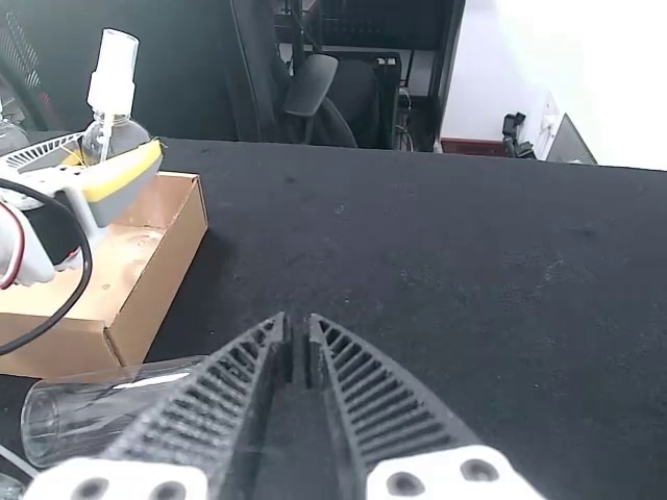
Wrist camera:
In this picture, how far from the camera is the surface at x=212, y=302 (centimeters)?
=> 31 cm, roughly.
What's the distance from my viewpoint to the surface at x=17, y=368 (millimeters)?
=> The depth is 271 mm.
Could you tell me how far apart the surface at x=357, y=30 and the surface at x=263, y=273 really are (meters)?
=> 1.52 m
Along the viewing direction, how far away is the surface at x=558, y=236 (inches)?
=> That's 14 in.
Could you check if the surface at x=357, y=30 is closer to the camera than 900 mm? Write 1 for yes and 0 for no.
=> 0
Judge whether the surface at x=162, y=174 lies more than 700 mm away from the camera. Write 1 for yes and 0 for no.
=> 0
